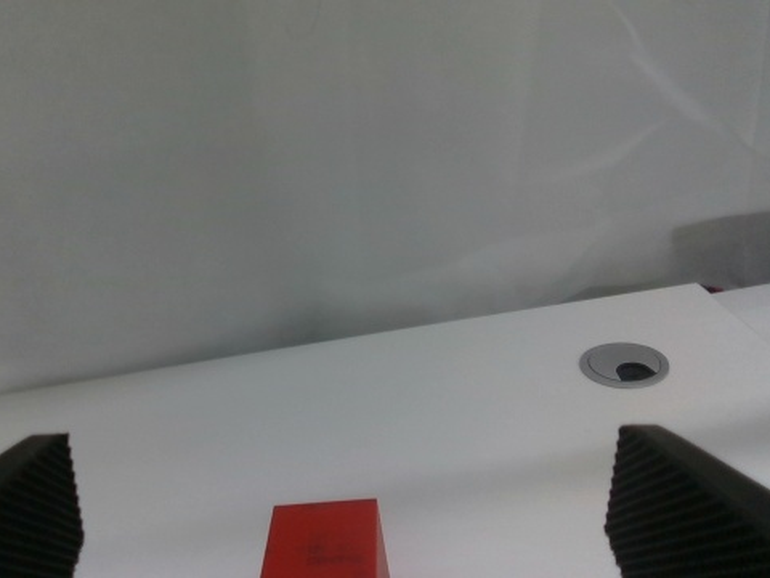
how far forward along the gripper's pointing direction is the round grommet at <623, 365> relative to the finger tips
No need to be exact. 358 millimeters
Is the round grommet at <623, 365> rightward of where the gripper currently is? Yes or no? yes
